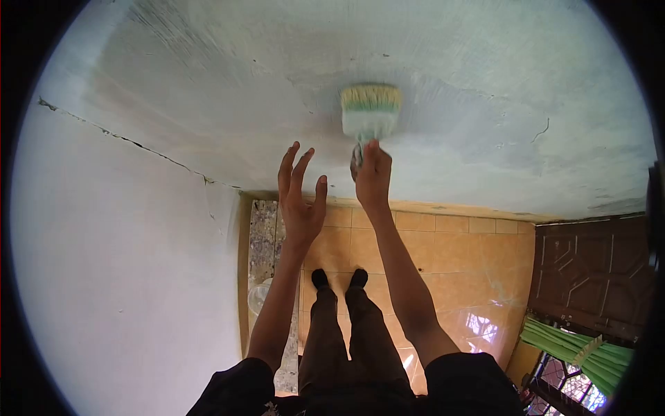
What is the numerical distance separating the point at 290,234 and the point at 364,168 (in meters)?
0.161

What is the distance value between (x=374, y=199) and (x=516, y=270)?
1.813 m

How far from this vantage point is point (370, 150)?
289 mm

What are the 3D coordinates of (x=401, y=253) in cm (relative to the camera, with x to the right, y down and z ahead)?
(11.1, 6.5, 35.7)

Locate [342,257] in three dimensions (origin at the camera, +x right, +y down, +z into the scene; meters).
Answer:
(0.034, 0.280, 1.411)

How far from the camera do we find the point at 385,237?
35.5 centimetres

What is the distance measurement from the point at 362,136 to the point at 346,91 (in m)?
0.073

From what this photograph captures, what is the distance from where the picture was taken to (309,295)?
1.360 meters

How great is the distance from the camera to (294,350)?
34.87 inches

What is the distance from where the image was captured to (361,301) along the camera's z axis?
126.7 cm

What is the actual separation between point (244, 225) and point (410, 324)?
0.953 metres

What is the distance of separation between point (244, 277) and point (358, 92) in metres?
0.983

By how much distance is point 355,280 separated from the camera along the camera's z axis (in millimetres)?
1367

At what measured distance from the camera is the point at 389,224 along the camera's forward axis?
0.348 m

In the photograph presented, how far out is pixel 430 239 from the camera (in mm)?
1393

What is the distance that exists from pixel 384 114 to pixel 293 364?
3.679ft

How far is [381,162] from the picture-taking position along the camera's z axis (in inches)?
12.31

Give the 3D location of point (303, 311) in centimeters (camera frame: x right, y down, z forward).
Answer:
(-22.8, 64.1, 132.4)
